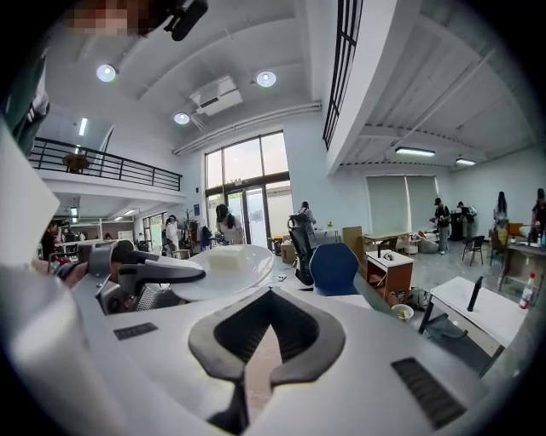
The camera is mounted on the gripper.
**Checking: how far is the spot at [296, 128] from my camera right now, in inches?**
147.4 in

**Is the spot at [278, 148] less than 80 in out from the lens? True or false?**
false

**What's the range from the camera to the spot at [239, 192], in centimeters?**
439.5 cm

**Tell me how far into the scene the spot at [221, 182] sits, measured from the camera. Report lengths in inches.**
178.3 in

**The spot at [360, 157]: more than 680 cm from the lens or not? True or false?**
false

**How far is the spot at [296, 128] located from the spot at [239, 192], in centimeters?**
295.6 cm

